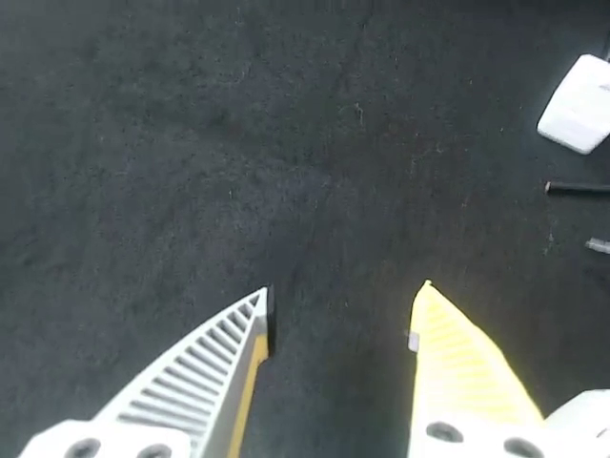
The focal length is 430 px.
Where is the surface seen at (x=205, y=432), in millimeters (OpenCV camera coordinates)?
(-16, 37, 77)

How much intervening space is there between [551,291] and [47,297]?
0.725ft

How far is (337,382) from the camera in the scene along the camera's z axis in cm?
17.7

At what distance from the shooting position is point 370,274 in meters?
0.195

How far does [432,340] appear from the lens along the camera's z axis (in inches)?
4.02

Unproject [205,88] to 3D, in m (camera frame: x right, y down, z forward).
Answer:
(-0.048, -0.073, 0.234)

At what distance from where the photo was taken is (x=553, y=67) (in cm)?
25.0

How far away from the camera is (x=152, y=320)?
18.4cm

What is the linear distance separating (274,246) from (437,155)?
0.096 meters

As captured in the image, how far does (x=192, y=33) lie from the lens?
0.250 metres

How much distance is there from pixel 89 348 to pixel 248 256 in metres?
0.075

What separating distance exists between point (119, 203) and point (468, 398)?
17.3 cm

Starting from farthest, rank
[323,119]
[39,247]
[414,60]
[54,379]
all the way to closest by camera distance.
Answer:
[414,60], [323,119], [39,247], [54,379]

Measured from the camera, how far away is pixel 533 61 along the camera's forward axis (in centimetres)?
25.1

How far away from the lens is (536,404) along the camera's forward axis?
176mm

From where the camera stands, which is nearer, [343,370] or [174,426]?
[174,426]

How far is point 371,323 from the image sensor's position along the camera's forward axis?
7.33 inches

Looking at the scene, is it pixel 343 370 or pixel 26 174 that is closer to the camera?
pixel 343 370

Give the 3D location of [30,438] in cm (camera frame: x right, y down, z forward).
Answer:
(-10.1, 8.2, 16.5)

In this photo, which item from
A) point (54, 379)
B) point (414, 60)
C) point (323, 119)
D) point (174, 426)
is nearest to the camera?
point (174, 426)

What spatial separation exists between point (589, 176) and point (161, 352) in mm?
222

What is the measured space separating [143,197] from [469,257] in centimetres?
15.4
